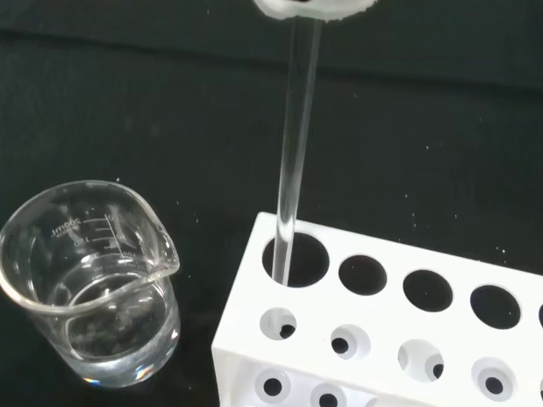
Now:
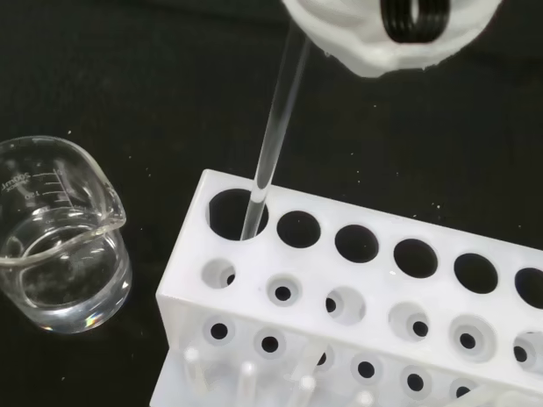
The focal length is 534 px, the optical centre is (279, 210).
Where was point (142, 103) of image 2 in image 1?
[191, 148]
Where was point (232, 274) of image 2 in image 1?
[289, 323]
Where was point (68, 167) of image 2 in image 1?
[122, 212]
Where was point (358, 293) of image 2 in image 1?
[432, 346]
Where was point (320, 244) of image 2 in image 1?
[387, 291]
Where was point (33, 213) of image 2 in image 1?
[82, 260]
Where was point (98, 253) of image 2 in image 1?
[147, 302]
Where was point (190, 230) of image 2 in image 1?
[245, 276]
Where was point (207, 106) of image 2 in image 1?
[256, 149]
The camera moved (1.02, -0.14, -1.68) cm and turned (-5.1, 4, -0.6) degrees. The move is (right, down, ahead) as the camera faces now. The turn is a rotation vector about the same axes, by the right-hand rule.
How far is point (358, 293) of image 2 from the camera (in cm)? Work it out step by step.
Match in image 1: (432, 346)
Lens distortion: small
With the camera's turn undone = (432, 346) rotated by (5.1, -4, 0.6) degrees = (389, 296)
Disparity in x = 389 - 358 = 31 px
Pixels from centre = 389 - 279 = 110 px
Depth = (focal length * move right - pixels from centre * move ahead) / disparity = (534 * 1.02 - 110 * (-1.68)) / 31 = (544.68 - (-184.8)) / 31 = 729.48 / 31 = 23.5 cm
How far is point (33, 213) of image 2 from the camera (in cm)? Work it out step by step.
Match in image 1: (82, 260)
Lens distortion: small
With the camera's turn undone = (82, 260) rotated by (5.1, -4, 0.6) degrees = (39, 211)
Disparity in x = 39 - 33 = 6 px, too small to triangulate
Depth ~ 29.4 cm
